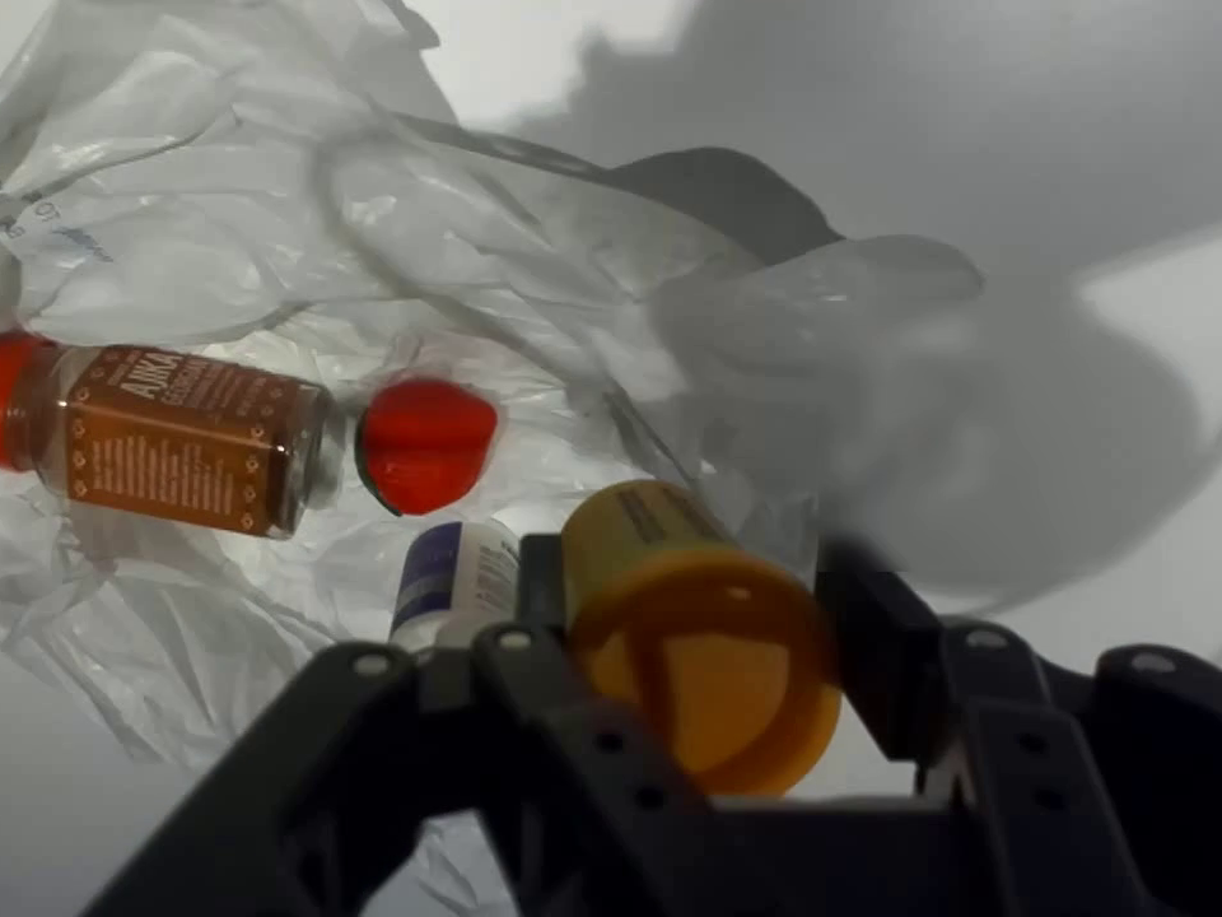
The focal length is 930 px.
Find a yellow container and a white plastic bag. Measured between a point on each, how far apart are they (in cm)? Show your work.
Yellow container: pixel (705, 651), depth ≈ 15.3 cm
White plastic bag: pixel (164, 269), depth ≈ 28.5 cm
Offset across the image ≈ 16.6 cm
Depth offset = 28.5 - 15.3 = 13.2 cm
Total distance = √(offset across the image² + depth offset²) = √(16.6² + 13.2²) = 21.2 cm
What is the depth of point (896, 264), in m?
0.236
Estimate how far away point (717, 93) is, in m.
0.272
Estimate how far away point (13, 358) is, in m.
0.296
